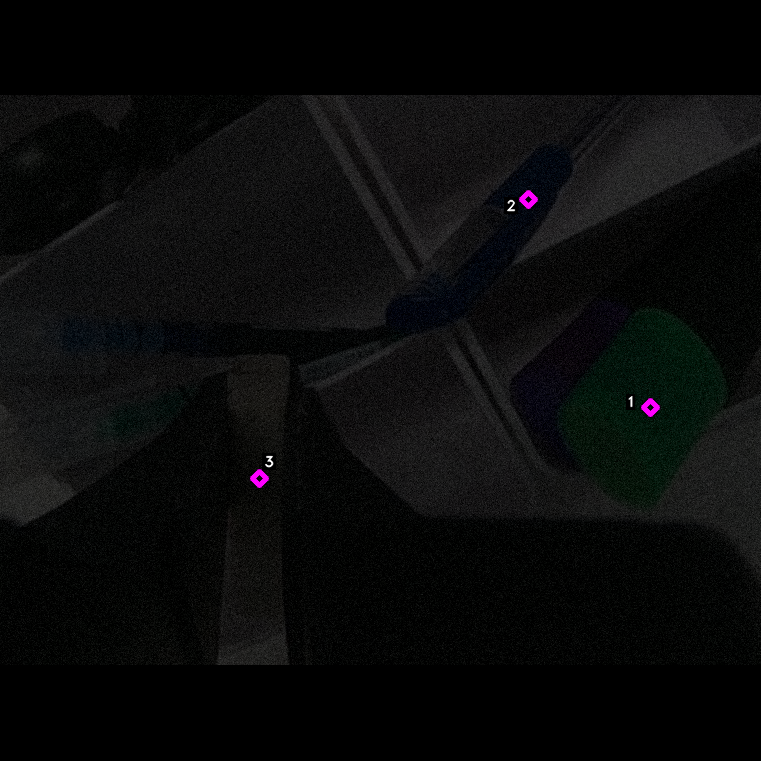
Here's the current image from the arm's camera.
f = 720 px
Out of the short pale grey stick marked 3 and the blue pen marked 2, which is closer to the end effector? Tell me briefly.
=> closer: the short pale grey stick
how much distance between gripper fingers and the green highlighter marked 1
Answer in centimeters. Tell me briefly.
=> The fingertips are 7.5cm from the green highlighter marked 1.
